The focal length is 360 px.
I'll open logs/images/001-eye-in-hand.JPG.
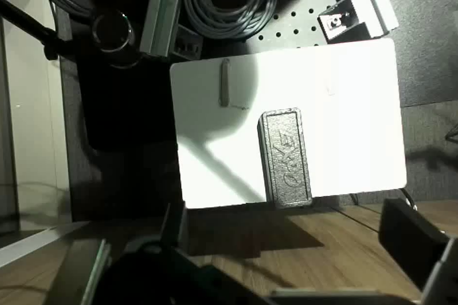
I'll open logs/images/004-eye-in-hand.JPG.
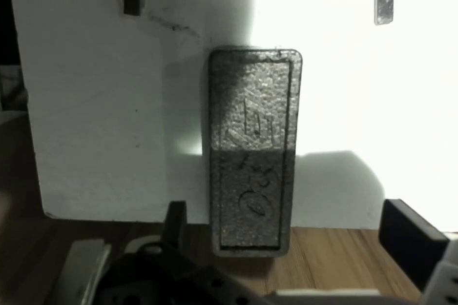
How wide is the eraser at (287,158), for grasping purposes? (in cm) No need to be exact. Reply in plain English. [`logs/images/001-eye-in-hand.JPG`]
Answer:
6 cm wide.
